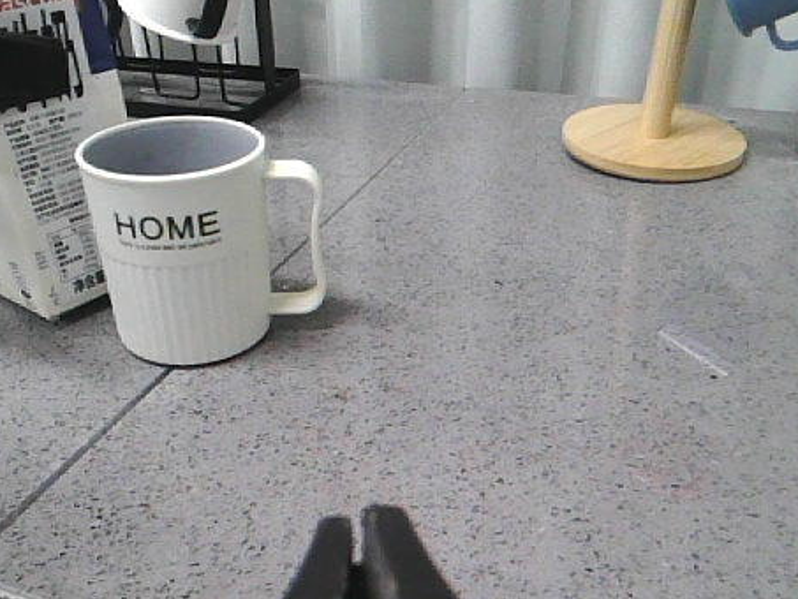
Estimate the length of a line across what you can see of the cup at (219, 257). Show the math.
Physical span ≈ 11.6 cm
Endpoints: (185, 117), (242, 351)
Apparent span = √((242 − 185)² + (351 − 117)²) = 241 px
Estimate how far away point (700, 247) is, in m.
0.504
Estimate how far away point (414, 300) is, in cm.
46.0
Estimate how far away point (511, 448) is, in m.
0.354
